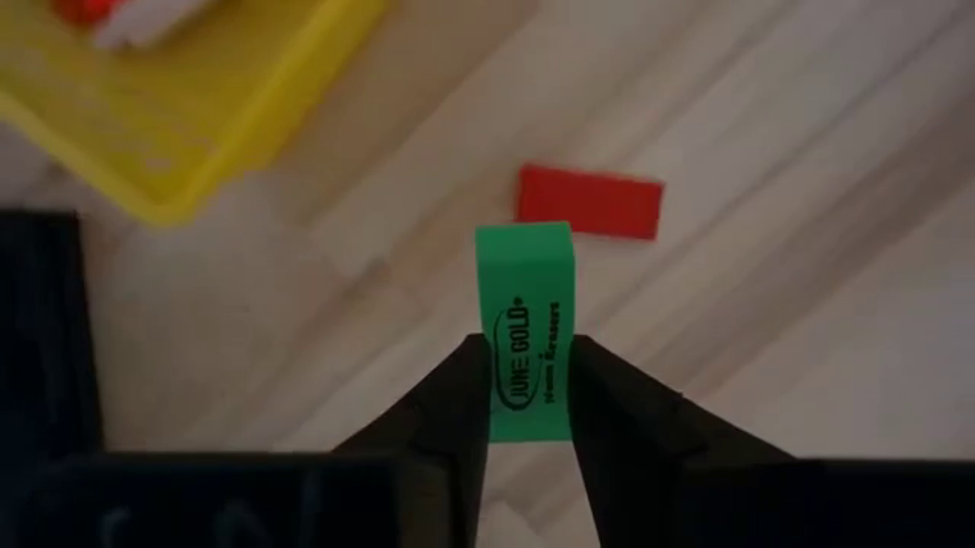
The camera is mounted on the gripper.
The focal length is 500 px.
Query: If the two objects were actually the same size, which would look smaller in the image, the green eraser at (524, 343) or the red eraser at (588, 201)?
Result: the red eraser
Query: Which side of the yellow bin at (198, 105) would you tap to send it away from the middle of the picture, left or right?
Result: right
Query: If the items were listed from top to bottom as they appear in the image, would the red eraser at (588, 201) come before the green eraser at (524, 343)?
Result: yes
